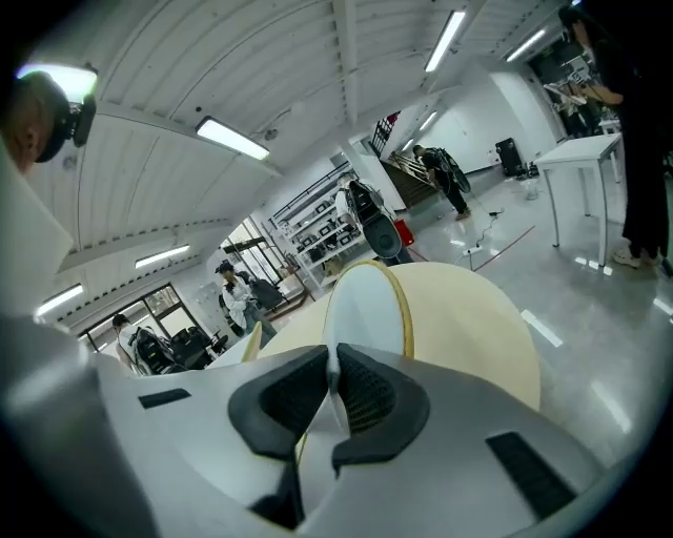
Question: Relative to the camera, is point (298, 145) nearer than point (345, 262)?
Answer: yes

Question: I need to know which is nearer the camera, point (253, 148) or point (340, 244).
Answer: point (253, 148)

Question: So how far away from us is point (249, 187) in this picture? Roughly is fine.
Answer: 2.9 m

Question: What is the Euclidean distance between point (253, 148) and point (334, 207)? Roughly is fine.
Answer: 1.8 m

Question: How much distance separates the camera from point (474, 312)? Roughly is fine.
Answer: 0.3 m

